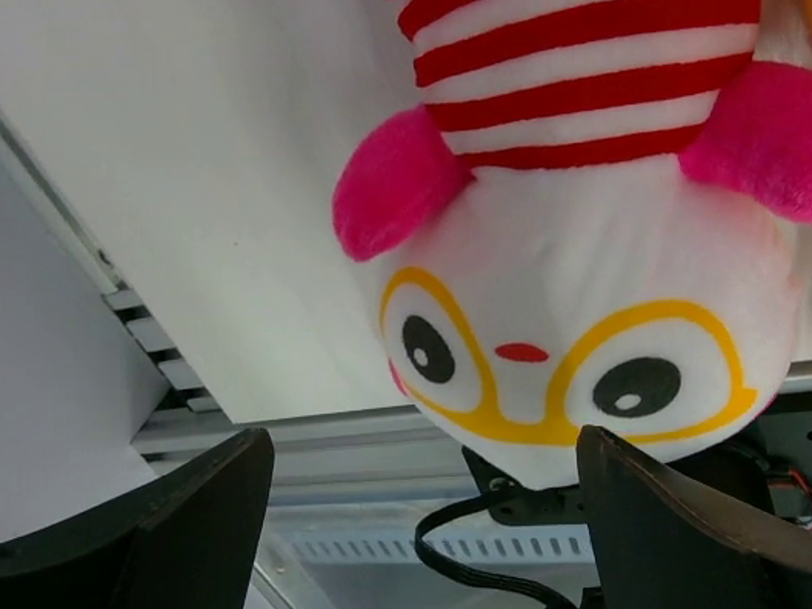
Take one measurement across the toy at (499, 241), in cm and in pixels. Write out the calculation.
Physical size ≈ 11.2 cm
Edge pixels: (342, 241), (783, 241)
Size in pixels = 783 - 342 = 441 px
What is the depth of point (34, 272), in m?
0.315
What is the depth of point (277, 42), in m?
0.192
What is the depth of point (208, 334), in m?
0.290
